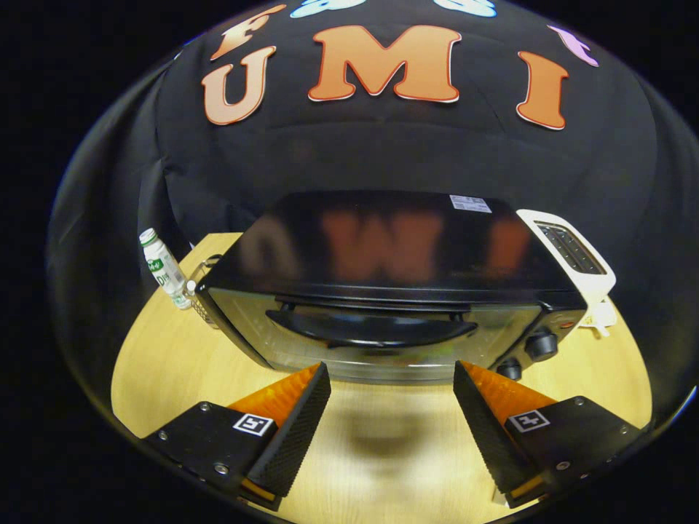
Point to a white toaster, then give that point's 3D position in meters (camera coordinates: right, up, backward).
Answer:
(575,255), at (0.291, 0.014, -0.207)

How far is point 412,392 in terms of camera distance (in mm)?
241

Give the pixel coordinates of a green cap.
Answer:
(148, 236)

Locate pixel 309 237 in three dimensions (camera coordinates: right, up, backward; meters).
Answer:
(-0.034, 0.024, -0.201)

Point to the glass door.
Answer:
(323, 339)

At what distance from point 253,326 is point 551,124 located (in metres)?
0.715

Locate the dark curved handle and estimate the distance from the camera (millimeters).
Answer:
[370, 327], 127 millimeters

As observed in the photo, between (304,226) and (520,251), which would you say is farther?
(304,226)

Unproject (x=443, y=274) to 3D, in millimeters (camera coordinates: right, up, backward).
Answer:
(62, -9, -149)

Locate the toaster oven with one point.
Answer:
(388, 290)

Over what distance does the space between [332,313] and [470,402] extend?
10.0 centimetres

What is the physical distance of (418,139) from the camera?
0.450 metres

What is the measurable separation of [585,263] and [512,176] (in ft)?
1.165

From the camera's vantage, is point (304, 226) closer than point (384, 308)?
No

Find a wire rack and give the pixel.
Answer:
(203, 302)

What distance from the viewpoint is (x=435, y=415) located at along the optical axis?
0.209m

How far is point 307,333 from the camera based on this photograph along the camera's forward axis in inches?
5.11

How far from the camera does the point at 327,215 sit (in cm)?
23.6

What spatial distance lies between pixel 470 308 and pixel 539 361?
0.337ft

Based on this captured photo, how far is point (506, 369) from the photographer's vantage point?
178 millimetres

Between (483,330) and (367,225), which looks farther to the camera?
(367,225)

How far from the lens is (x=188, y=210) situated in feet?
2.391

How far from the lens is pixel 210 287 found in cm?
16.0
